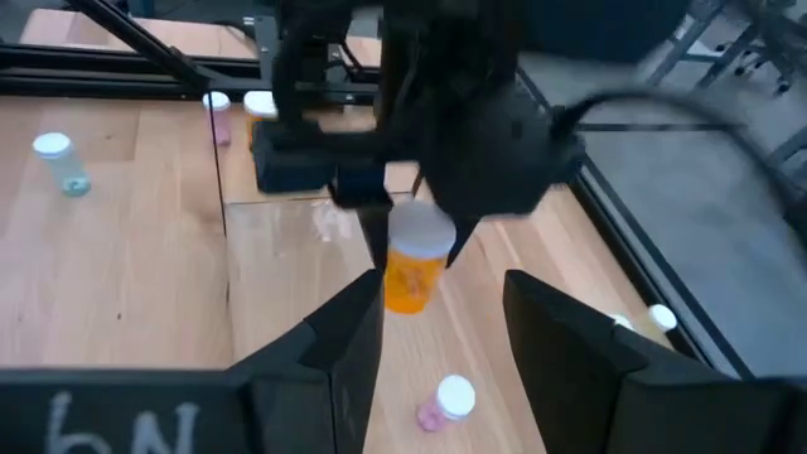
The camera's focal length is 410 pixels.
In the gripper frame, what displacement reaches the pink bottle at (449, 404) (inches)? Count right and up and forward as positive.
(0.8, -5.9, 4.5)
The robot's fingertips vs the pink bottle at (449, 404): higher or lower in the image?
higher
